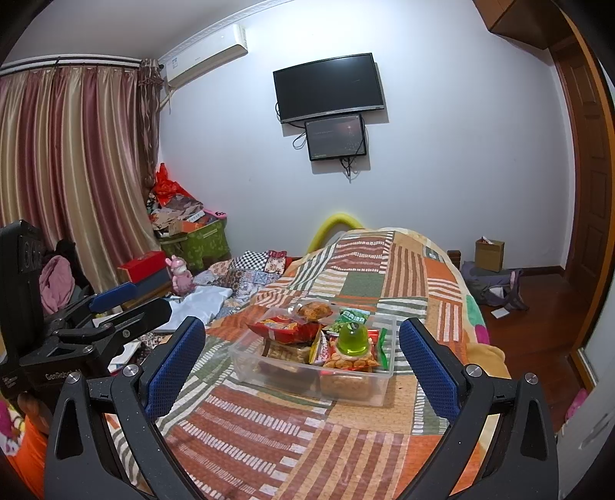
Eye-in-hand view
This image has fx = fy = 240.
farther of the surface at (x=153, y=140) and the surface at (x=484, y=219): the surface at (x=153, y=140)
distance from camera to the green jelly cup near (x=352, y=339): 12.8 inches
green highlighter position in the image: not in the image
